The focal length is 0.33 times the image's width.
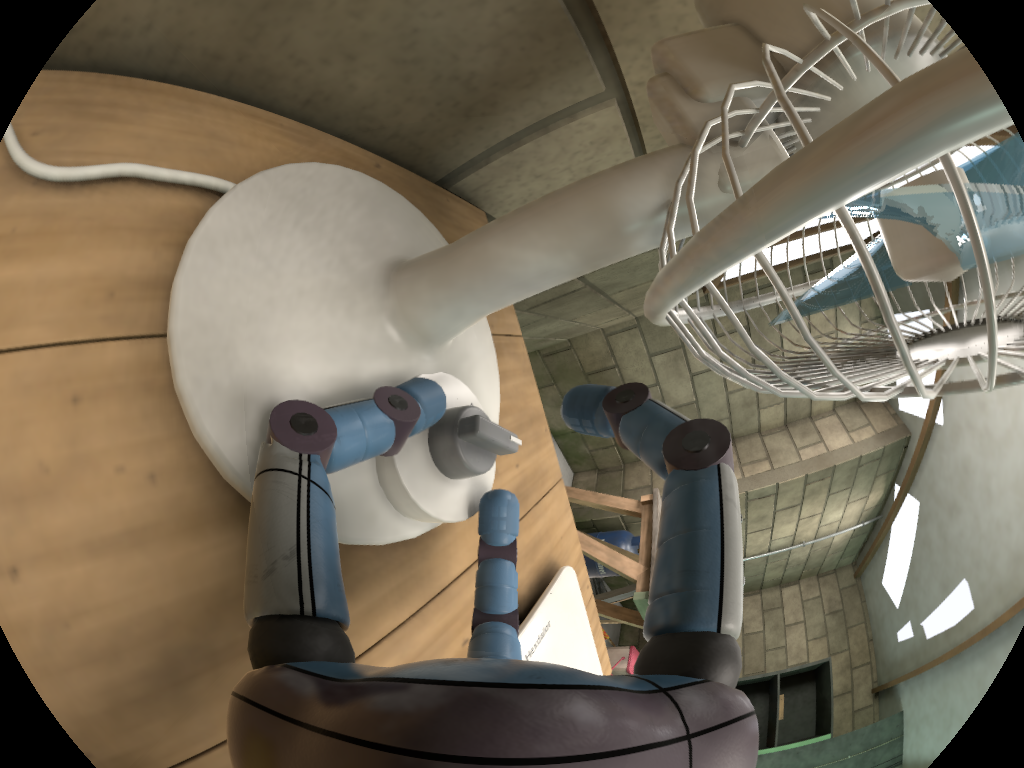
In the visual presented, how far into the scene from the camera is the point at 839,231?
0.658 meters

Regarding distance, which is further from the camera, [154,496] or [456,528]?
[456,528]

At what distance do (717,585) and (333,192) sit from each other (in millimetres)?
200

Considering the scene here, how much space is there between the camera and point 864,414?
4.460 ft

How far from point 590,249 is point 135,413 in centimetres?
16.4

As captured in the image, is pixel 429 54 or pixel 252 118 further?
pixel 429 54

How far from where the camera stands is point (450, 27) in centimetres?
11.7

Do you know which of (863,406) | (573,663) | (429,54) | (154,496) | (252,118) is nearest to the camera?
(154,496)

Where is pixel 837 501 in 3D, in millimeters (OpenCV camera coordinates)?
(2146, 775, 1420)

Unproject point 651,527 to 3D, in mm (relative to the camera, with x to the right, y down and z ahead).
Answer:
(533, 549, 1152)

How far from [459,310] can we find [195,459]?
0.116 meters

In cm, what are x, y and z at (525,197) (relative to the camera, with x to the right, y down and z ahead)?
(1.5, -21.3, 35.0)

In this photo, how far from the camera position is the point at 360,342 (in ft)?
0.400

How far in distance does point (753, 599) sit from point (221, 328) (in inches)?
145.33

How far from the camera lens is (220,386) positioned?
0.270 ft

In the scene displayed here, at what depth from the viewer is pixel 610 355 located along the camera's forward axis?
1.876 m

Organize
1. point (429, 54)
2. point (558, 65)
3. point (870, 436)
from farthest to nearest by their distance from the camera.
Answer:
point (870, 436) > point (558, 65) > point (429, 54)

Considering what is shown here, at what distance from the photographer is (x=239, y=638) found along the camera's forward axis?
0.068 metres

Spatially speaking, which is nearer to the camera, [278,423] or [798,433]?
[278,423]

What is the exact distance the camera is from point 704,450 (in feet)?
0.225

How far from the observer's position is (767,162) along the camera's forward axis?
0.067 metres

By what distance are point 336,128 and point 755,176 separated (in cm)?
24.9

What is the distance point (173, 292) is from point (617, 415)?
15.6cm
